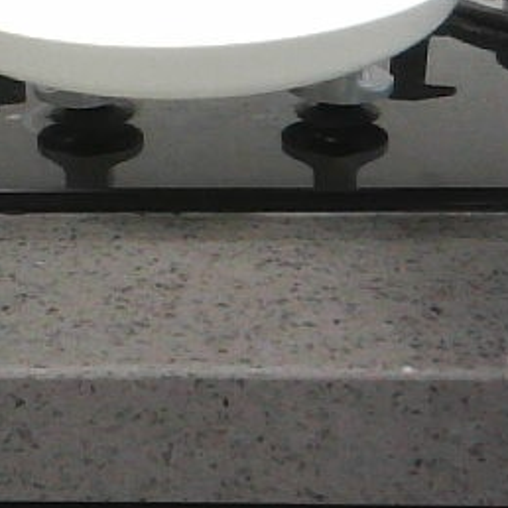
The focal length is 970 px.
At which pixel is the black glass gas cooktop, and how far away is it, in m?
(495, 148), 0.486 m
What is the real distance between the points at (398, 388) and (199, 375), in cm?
4.7
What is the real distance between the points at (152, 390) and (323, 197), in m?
0.103
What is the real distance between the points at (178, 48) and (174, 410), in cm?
8.7
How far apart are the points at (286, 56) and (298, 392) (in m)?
0.081
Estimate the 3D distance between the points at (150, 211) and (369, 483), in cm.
11.2
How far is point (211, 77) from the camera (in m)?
0.234
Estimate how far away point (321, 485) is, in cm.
24.2
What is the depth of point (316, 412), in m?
0.234
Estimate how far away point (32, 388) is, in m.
0.233
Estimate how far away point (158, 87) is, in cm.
23.6
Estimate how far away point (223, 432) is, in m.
0.237
